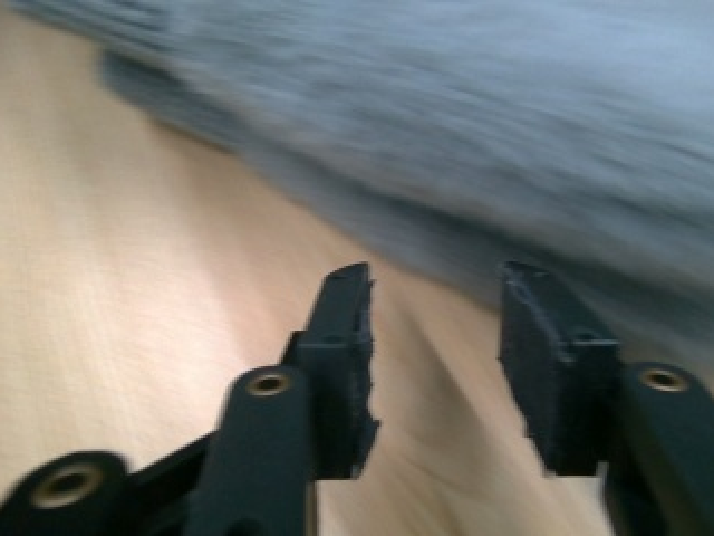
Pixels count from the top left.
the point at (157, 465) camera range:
6.5 cm.
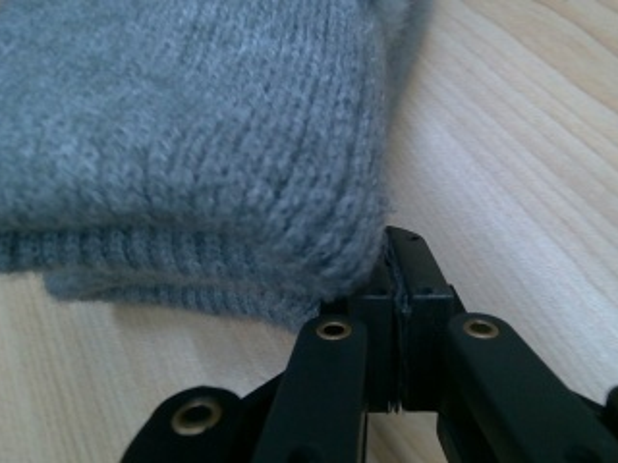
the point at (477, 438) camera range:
5.9 cm.
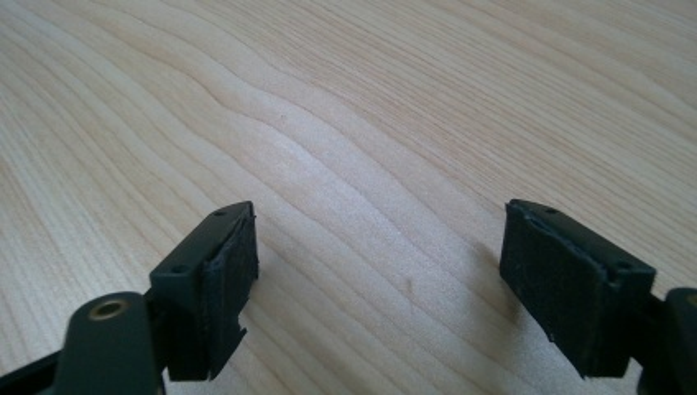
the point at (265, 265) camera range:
10.5 cm.
